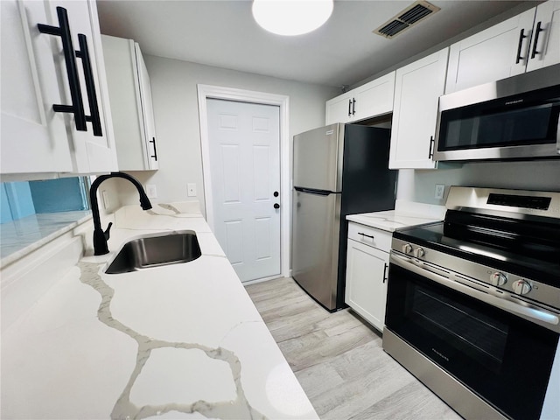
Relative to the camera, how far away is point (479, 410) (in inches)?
43.7

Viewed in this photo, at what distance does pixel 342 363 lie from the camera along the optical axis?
155 cm

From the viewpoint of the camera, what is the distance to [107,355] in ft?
1.52

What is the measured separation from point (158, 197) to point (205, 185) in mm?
438

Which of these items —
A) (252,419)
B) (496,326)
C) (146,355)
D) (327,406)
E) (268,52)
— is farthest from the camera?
(268,52)

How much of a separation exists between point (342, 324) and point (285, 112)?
222 cm

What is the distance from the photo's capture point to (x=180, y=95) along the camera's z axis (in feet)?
6.73

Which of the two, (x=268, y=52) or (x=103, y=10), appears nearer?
(x=103, y=10)

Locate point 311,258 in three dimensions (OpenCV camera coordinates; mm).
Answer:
(330, 502, 2279)

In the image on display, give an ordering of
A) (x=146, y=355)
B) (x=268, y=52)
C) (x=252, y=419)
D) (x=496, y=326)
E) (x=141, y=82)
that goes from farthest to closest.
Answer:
(x=268, y=52) → (x=141, y=82) → (x=496, y=326) → (x=146, y=355) → (x=252, y=419)

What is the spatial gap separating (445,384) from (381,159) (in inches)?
65.3

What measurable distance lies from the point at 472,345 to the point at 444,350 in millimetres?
168

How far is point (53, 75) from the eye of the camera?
49 cm

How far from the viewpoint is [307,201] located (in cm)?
228

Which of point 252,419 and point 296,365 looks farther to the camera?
point 296,365

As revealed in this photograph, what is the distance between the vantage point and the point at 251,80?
229 centimetres

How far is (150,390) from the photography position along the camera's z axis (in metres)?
0.39

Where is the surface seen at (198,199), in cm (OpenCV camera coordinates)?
(-84, -10, 225)

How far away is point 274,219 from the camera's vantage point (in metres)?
2.68

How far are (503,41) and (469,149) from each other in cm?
57

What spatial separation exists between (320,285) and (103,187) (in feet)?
6.54

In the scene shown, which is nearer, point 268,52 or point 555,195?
point 555,195

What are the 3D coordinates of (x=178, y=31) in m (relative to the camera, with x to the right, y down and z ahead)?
(-0.73, -1.28, 1.58)
